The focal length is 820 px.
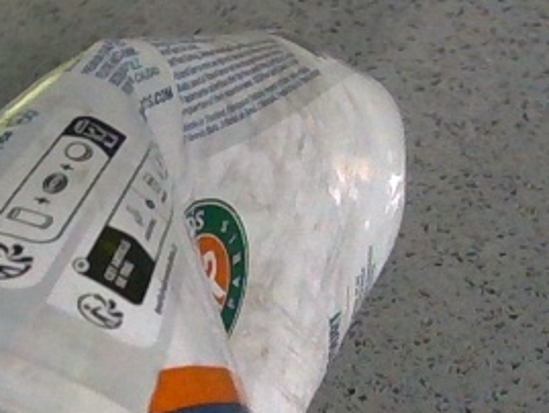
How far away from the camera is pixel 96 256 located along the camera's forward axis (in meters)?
0.081

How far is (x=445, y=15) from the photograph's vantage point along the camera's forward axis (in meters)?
0.307

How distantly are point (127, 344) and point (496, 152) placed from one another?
9.89 inches

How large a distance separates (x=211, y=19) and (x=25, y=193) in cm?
24.6

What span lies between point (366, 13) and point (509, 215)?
9.0 cm

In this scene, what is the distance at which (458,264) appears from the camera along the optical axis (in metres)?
0.310

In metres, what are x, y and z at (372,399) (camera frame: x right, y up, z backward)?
(0.038, -0.076, -0.318)

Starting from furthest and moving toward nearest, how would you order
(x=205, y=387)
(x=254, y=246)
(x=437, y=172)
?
(x=437, y=172)
(x=254, y=246)
(x=205, y=387)

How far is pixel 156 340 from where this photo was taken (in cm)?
7.8

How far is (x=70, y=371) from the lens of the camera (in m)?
0.068

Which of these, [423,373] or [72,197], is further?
[423,373]

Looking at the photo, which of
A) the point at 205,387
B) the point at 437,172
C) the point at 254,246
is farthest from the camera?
the point at 437,172

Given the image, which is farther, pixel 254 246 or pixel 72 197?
pixel 254 246

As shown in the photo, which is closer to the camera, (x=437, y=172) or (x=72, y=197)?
(x=72, y=197)

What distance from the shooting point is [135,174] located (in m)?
0.101

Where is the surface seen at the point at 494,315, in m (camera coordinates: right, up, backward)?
(0.081, -0.041, -0.309)

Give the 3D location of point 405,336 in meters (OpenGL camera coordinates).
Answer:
(0.049, -0.050, -0.315)

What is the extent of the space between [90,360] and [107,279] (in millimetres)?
11

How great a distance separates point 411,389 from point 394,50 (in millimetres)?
127

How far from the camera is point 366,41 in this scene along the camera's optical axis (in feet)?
1.024

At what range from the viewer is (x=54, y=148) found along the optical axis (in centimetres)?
9.7

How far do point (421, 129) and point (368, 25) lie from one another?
43 millimetres

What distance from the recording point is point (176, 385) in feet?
0.248
